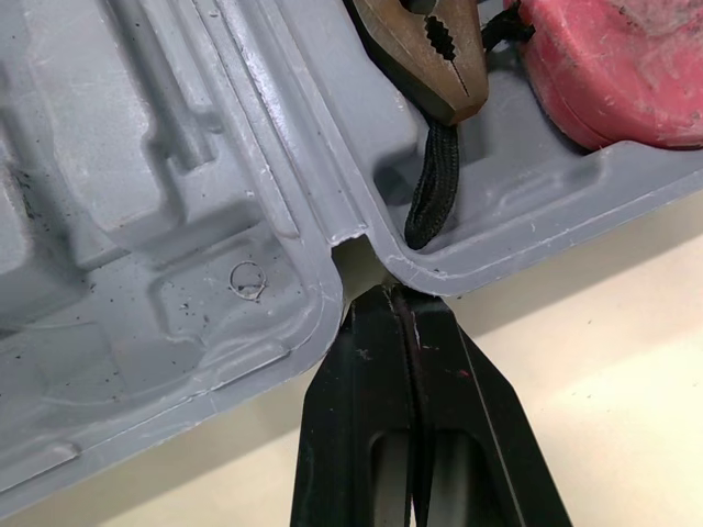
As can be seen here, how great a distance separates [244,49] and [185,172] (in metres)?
0.03

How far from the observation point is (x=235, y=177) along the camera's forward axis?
0.10 meters

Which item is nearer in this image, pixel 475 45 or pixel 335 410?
pixel 335 410

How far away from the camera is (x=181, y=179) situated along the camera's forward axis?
94 mm

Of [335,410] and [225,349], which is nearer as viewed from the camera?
[335,410]

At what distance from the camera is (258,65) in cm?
9.1

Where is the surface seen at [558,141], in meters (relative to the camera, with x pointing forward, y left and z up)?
(0.099, -0.047, 0.028)

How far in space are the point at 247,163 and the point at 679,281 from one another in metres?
0.10

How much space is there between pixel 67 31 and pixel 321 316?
8.4cm

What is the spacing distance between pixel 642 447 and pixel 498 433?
6.6 centimetres

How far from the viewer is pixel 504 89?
100mm

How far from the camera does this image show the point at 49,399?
3.67 inches

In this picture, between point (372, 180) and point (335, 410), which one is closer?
point (335, 410)

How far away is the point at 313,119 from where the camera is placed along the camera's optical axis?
9.1 cm

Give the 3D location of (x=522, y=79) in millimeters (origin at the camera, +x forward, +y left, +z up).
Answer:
(101, -39, 43)

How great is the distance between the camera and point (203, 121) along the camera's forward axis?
0.311 ft

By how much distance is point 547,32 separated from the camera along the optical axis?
3.56 inches

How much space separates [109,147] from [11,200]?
21 millimetres

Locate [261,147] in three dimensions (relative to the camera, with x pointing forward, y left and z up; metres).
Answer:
(0.088, 0.019, 0.024)

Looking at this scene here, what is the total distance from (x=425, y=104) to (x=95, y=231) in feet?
0.25

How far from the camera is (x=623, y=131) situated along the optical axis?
89 mm
